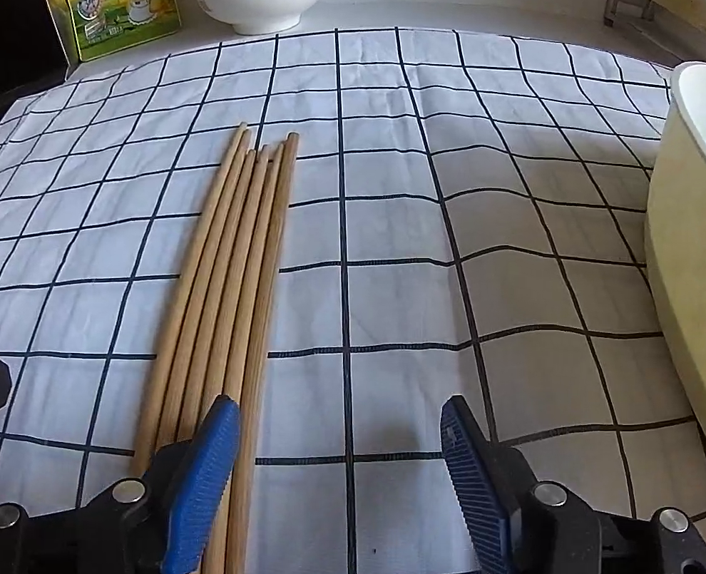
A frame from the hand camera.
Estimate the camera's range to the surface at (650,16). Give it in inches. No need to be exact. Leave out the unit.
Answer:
16
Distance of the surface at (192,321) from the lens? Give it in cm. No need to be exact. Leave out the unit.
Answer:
16
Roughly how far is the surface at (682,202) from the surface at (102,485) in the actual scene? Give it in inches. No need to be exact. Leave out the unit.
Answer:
9
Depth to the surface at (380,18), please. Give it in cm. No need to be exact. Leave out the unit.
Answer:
39
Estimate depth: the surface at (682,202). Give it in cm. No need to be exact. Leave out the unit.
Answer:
12
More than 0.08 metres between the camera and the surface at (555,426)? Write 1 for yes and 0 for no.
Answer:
1
